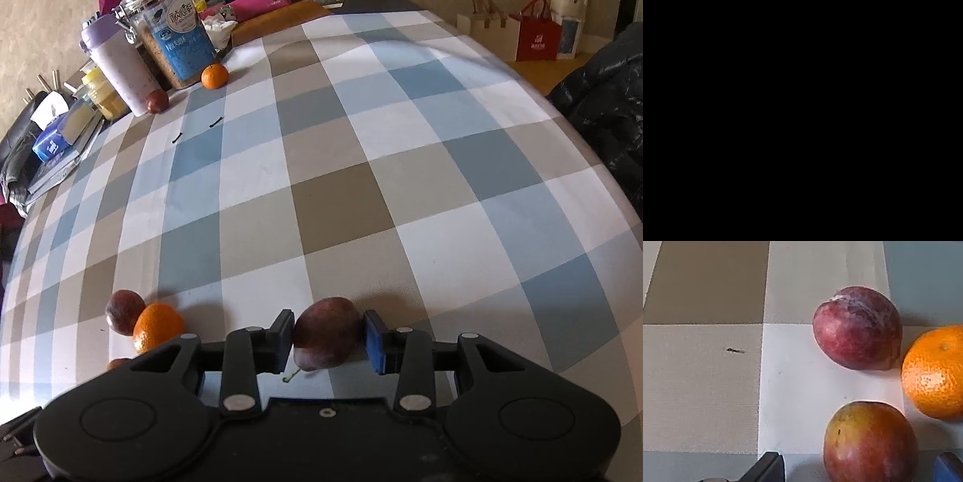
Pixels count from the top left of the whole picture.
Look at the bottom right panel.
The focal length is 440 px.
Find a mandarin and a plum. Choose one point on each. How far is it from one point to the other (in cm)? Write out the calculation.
Mandarin: at (950, 370), depth ~ 16.9 cm
Plum: at (858, 328), depth ~ 17.6 cm
Offset across the image ~ 4.0 cm
Depth offset = 17.6 - 16.9 = 0.7 cm
Distance = sqrt(offset across the image**2 + depth offset**2) = sqrt(4.0**2 + 0.7**2) = 4.1 cm
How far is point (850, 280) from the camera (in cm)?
22.5
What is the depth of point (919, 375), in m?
0.173
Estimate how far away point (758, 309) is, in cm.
20.9
